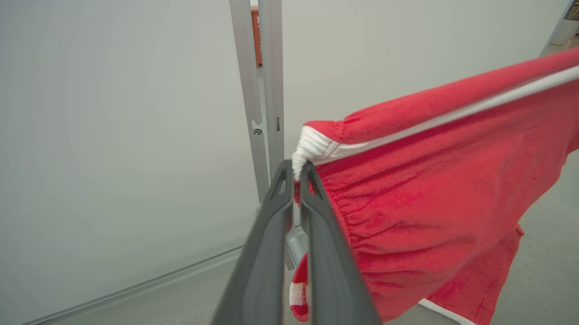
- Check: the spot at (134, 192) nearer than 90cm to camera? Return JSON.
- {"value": true}
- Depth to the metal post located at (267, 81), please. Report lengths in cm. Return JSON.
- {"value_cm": 41.9}
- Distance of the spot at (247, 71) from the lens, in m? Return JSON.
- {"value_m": 0.394}
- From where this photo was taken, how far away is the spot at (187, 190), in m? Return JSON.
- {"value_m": 0.505}
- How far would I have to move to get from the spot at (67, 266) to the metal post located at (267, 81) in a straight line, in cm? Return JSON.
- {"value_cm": 66.0}
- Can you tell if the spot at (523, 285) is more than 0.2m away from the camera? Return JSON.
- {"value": true}
